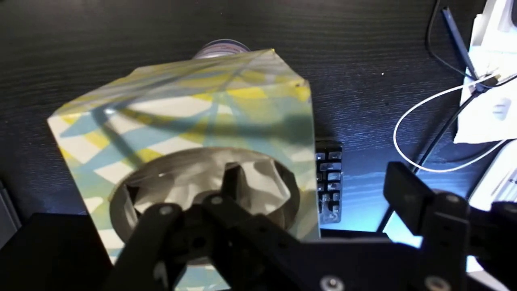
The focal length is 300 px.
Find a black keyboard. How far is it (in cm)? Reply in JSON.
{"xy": [329, 148], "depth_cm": 49.6}
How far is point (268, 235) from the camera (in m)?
0.090
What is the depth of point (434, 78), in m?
0.490
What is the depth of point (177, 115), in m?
0.125
